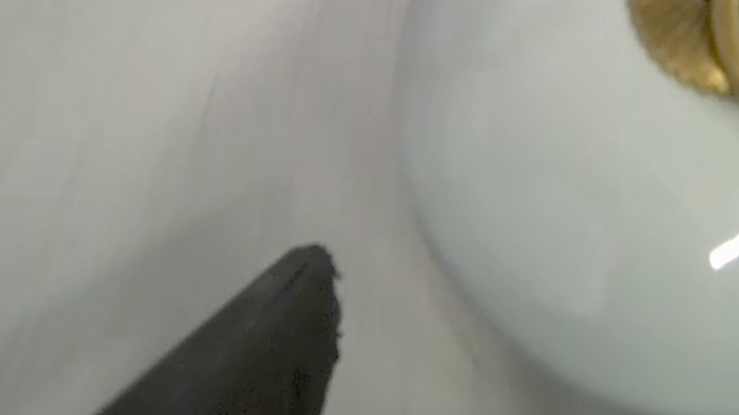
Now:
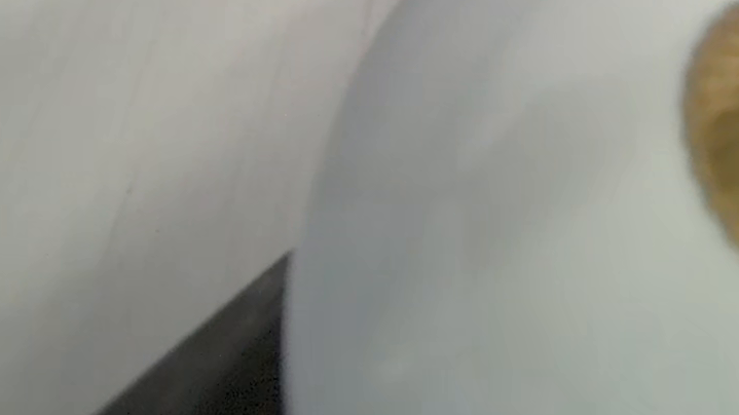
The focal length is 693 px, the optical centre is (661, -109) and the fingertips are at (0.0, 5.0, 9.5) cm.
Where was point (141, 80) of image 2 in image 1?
[213, 9]
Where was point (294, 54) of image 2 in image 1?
out of view
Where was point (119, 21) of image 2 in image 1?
out of view
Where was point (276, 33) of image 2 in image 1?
out of view
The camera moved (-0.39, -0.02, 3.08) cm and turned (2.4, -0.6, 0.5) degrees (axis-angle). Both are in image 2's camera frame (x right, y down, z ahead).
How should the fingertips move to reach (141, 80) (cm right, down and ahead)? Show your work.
In image 1: (213, 9)
Lens distortion: small
With the camera's turn undone = (213, 9) rotated by (-2.4, 0.6, -0.5) degrees = (221, 42)
Disparity in x = 221 − 141 = 80 px
Pixels from centre = 221 − 661 = -440 px
Depth = (focal length × move right − pixels from centre × move ahead) ÷ disparity = (693 × (-0.39) − (-440) × 3.08) ÷ 80 = (-270.27 − (-1355.2)) ÷ 80 = 1084.93 ÷ 80 = 13.6 cm
Right of the camera ≈ -10.2 cm
Down from the camera ≈ 3.5 cm
Offset = (right, down, depth) − fingertips = (-10.2, 3.5, 13.6) − (0.0, 5.0, 9.5) = (-10.2, -1.5, 4.1) cm
Between the fingers? no
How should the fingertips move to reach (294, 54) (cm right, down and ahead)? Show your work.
In image 1: out of view, so can't triangulate
Estimated depth ≈ 14.0 cm
Right of the camera ≈ -7.4 cm
Down from the camera ≈ 3.1 cm
Offset = (right, down, depth) − fingertips = (-7.4, 3.1, 14.0) − (0.0, 5.0, 9.5) = (-7.4, -1.9, 4.5) cm
Between the fingers? no
